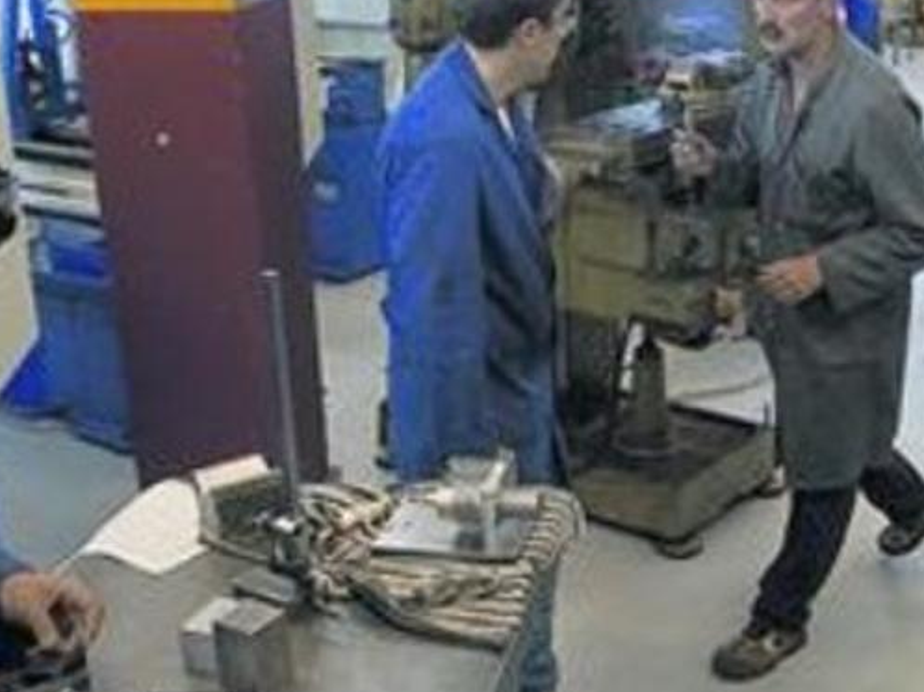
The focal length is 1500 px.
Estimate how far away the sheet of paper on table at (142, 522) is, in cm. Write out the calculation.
Endpoints: (78, 557), (196, 489)
True size ≈ 17.4 cm
Size in pixels = sqrt((196 - 78)^2 + (557 - 489)^2) = 136 px
Depth = focal length * true size / size in pixels = 1500 * 17.4 / 136 = 191.9 cm
